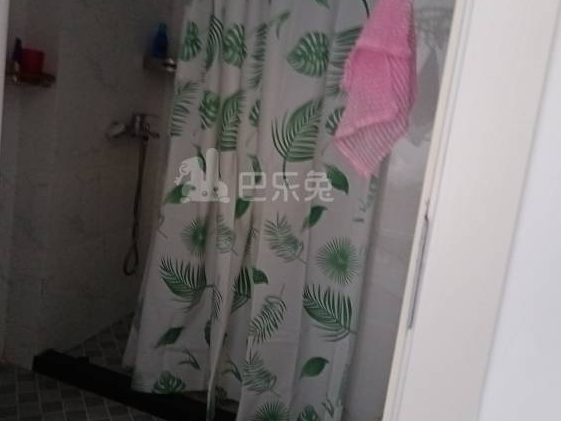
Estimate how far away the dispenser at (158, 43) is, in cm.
254.3
